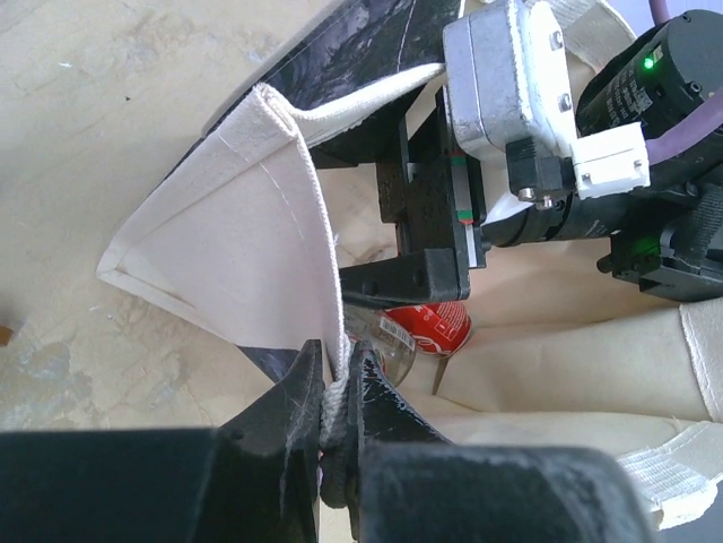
point (481, 22) further from lens than point (546, 227)
Reply YES or NO.
NO

What is the depth value of point (449, 336)? Answer in m. Reply in plain English.
That's 0.418 m.

Is the camera more than 0.07 m away from point (410, 509)? Reply YES or NO.
NO

From this vantage point, how far off is point (273, 209)? Answer in m. Reply in plain English.
Somewhere near 0.141 m.

I'd like the distance from the camera to point (311, 125). Answer in m. Reply in plain English.
I'd say 0.128 m.

